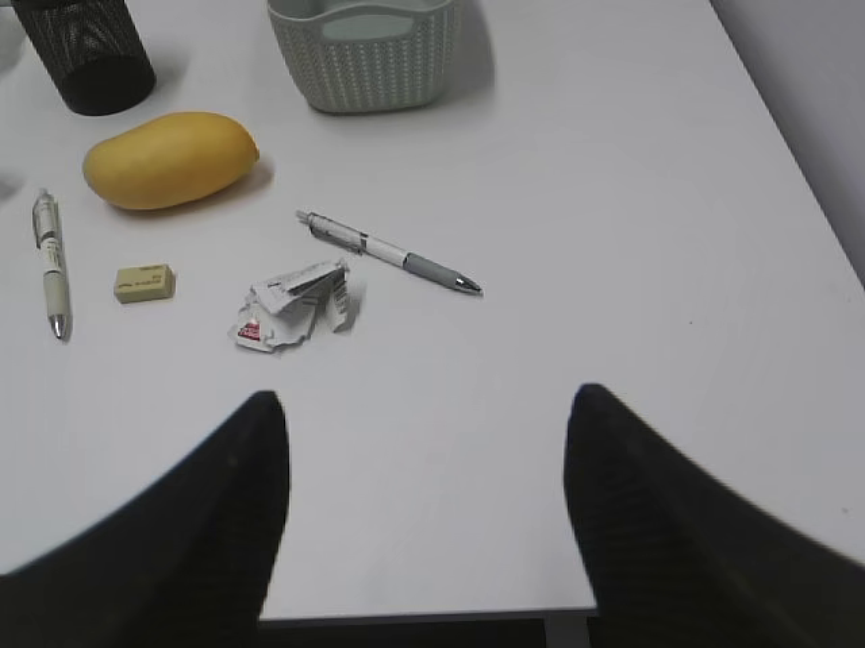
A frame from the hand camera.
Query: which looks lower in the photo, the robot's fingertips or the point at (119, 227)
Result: the robot's fingertips
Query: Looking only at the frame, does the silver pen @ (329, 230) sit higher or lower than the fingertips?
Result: higher
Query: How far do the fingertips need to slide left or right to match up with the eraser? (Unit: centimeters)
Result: left 17.4 cm
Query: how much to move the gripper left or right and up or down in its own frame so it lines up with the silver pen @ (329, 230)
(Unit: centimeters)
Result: left 6.2 cm; down 7.2 cm
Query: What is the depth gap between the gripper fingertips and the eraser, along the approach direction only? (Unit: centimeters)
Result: about 29.9 cm
